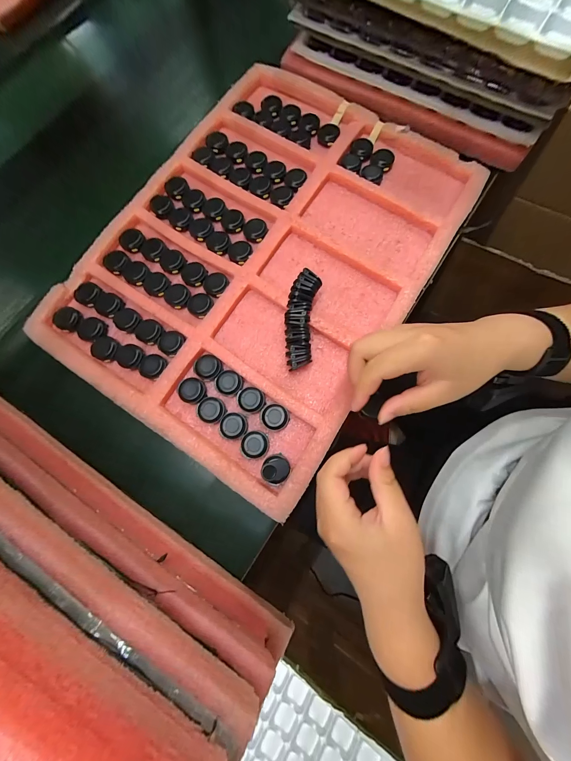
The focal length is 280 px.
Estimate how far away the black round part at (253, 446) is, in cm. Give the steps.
Edge pixels: (240, 445), (268, 445)
Real size ≈ 3.0 cm
Size in pixels = 268 - 240 = 28 px
Depth = focal length × real size / size in pixels = 280 × 3.0 / 28 = 30.0 cm
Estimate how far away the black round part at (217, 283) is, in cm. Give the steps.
Edge pixels: (222, 273), (208, 295)
Real size ≈ 3.2 cm
Size in pixels = √((222 - 208)² + (295 - 273)²) = 26 px
Depth = focal length × real size / size in pixels = 280 × 3.2 / 26 = 34.5 cm
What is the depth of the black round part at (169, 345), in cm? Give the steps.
Edge pixels: (177, 331), (162, 353)
Real size ≈ 3.1 cm
Size in pixels = √((177 - 162)² + (353 - 331)²) = 27 px
Depth = focal length × real size / size in pixels = 280 × 3.1 / 27 = 32.1 cm
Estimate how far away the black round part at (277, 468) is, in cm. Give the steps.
Edge pixels: (275, 454), (275, 485)
Real size ≈ 3.2 cm
Size in pixels = 485 - 454 = 31 px
Depth = focal length × real size / size in pixels = 280 × 3.2 / 31 = 28.9 cm
